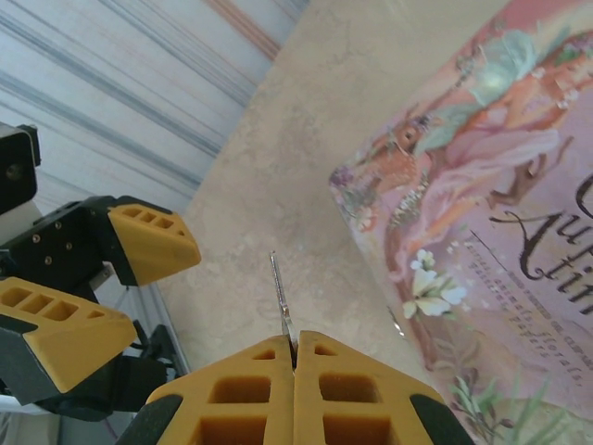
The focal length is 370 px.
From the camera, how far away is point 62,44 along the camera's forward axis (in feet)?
1.805

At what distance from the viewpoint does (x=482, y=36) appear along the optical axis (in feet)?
0.730

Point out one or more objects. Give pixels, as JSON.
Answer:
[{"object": "key", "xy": [280, 300]}]

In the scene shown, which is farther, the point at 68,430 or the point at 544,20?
the point at 68,430

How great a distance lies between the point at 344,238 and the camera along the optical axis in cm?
35.8

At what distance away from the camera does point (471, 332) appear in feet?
0.534

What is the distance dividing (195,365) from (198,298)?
0.094 meters

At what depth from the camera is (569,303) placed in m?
0.141

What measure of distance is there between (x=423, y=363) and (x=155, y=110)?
2.050 ft

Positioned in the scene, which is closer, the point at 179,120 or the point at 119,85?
the point at 119,85

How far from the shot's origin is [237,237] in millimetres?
502

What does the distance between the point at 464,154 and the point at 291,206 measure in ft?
0.857

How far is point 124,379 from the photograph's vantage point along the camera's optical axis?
1.367 ft

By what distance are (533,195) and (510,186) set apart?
0.037 ft

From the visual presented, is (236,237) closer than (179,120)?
Yes

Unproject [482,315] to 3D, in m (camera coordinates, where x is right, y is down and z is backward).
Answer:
(0.084, 0.043, -0.162)

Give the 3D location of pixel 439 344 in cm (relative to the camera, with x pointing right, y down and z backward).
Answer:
(6.8, 5.8, -17.0)

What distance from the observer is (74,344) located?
15.7cm
